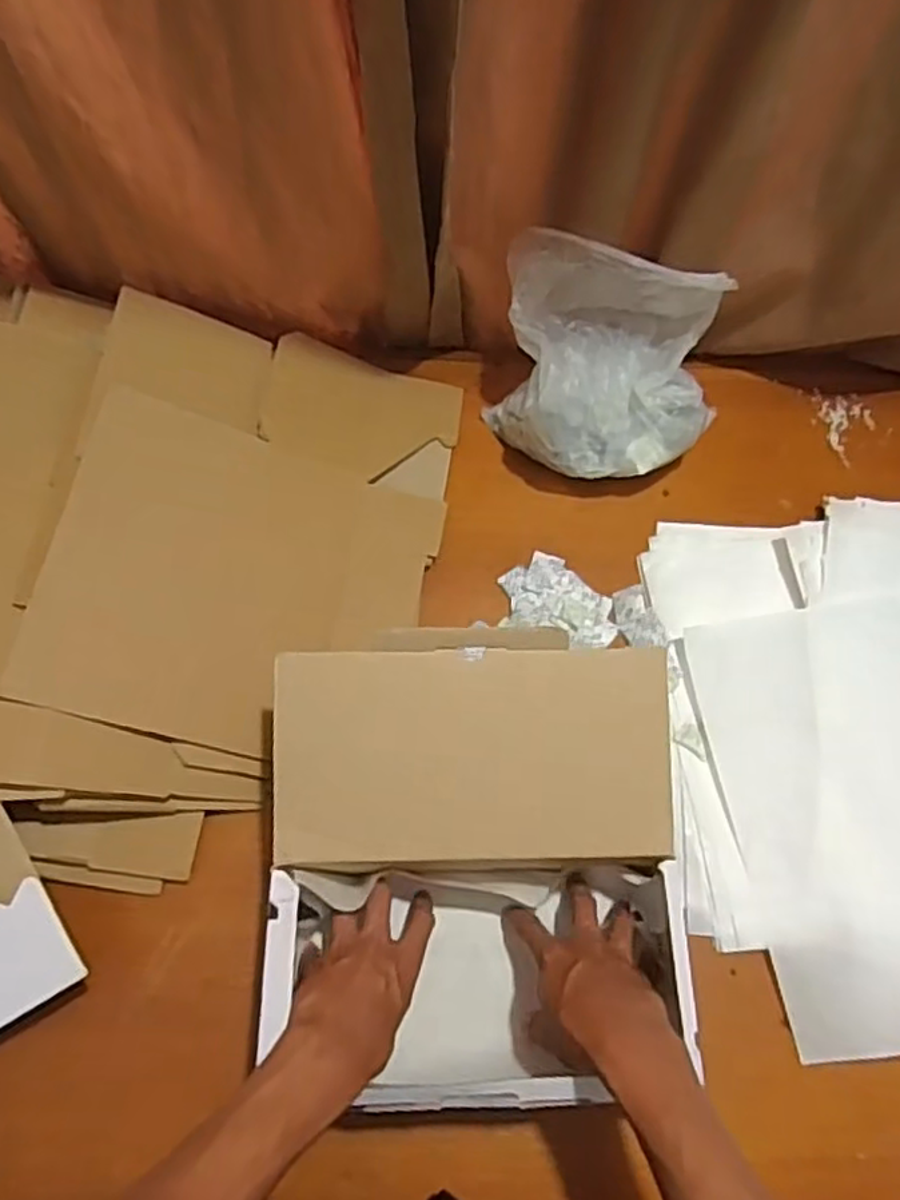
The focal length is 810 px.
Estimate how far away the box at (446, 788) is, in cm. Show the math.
Opposite edges: (479, 626), (479, 1109)
Actual size ≈ 35.2 cm
Size in pixels = 1109 − 626 = 483 px
Distance = focal length × actual size / size in pixels = 810 × 35.2 / 483 = 59.0 cm
